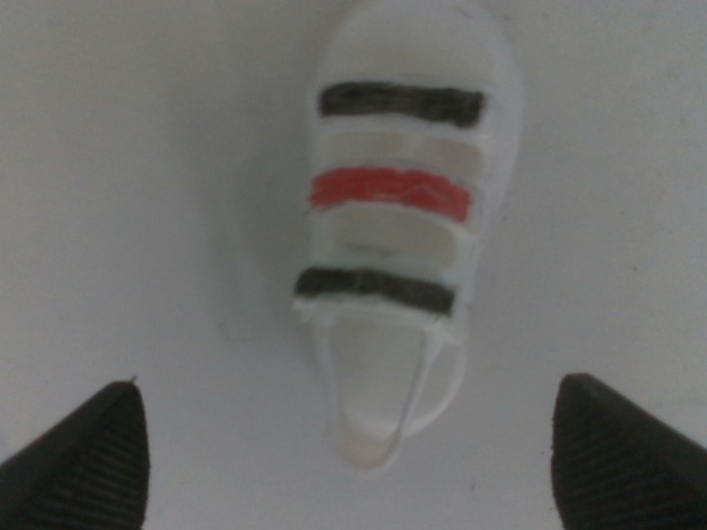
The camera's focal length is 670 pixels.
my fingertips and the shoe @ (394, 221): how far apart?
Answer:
Roughly 58 mm.
